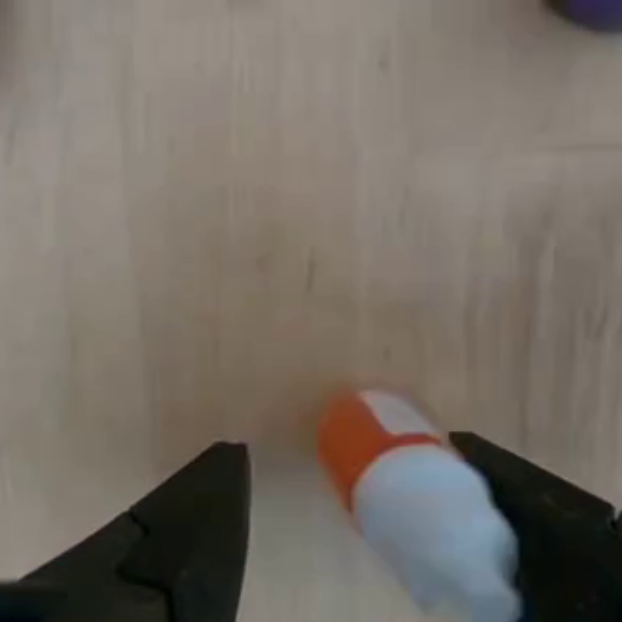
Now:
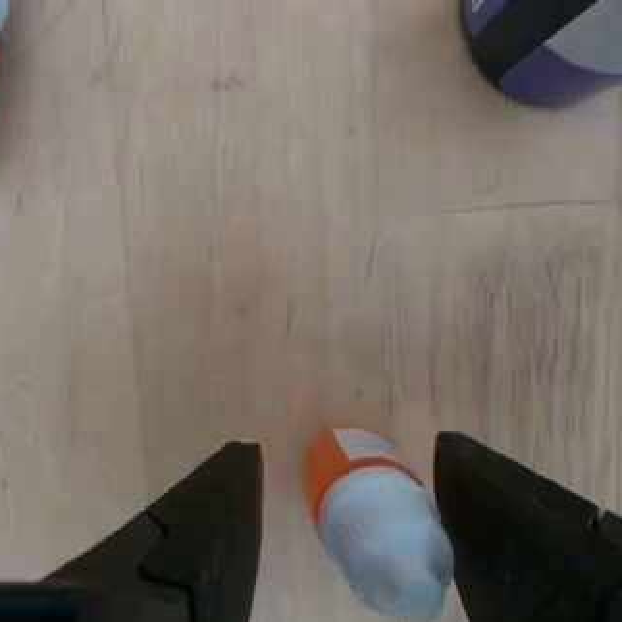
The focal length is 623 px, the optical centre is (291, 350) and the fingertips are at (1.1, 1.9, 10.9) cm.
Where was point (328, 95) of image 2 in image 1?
[358, 17]
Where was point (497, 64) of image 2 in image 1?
out of view
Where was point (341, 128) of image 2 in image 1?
[373, 58]
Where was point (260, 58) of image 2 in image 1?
out of view
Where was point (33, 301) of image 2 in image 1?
[28, 252]
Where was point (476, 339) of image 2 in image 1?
[518, 297]
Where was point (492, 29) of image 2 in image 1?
out of view
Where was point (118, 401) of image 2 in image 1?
[122, 363]
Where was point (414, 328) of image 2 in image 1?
[450, 284]
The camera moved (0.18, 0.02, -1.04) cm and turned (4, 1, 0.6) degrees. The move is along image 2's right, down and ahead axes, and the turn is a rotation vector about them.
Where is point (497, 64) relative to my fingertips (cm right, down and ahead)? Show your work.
Same point in image 1: out of view, so can't triangulate
Depth ≈ 10.1 cm
Right of the camera = (x − centre x) × depth ÷ focal length = (497 − 291) × 10.1 ÷ 623 = 3.3 cm
Down from the camera = (y − centre y) × depth ÷ focal length = (64 − 350) × 10.1 ÷ 623 = -4.6 cm
From the fingertips = (right, down, depth) − fingertips = (3.3, -4.6, 10.1) − (1.1, 1.9, 10.9) = (2.2, -6.5, -0.8) cm
Would the fingertips close on that exact spot? no
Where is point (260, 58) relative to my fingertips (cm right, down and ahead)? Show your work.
Same point in image 1: out of view, so can't triangulate
Depth ≈ 10.2 cm
Right of the camera = (x − centre x) × depth ÷ focal length = (260 − 291) × 10.2 ÷ 623 = -0.5 cm
Down from the camera = (y − centre y) × depth ÷ focal length = (58 − 350) × 10.2 ÷ 623 = -4.8 cm
From the fingertips = (right, down, depth) − fingertips = (-0.5, -4.8, 10.2) − (1.1, 1.9, 10.9) = (-1.6, -6.7, -0.7) cm
Would the fingertips close on that exact spot? no
